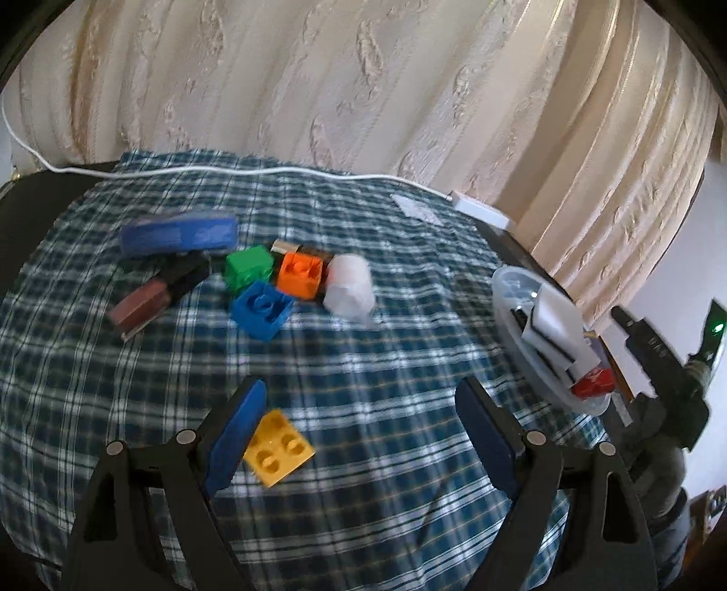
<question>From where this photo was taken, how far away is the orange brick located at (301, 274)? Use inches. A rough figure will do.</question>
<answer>It's about 8 in away.</answer>
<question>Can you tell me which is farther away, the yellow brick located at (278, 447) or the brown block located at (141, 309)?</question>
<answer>The brown block, I'd say.</answer>
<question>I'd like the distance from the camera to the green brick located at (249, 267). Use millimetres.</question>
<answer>187 mm, roughly.</answer>
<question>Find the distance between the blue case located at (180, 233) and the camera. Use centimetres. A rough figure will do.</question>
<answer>Maybe 18 cm.</answer>
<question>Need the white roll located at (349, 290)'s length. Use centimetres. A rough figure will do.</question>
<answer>It measures roughly 5 cm.</answer>
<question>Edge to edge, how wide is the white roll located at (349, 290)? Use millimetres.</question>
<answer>Close to 37 mm.</answer>
